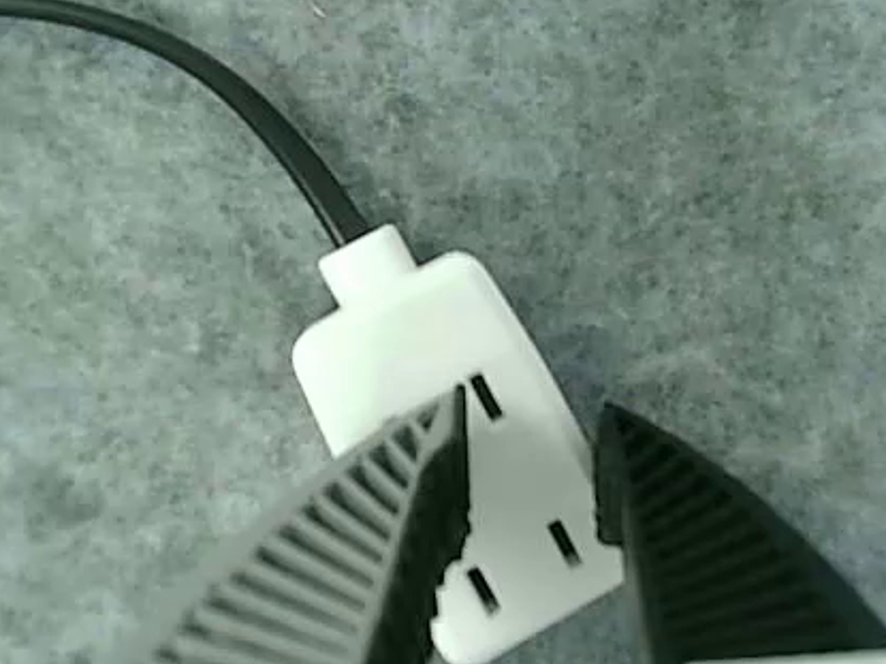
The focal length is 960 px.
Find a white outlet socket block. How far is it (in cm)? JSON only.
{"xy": [434, 344], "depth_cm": 12.7}
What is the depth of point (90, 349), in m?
0.13
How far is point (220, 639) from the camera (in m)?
0.08
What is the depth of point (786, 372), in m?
0.15
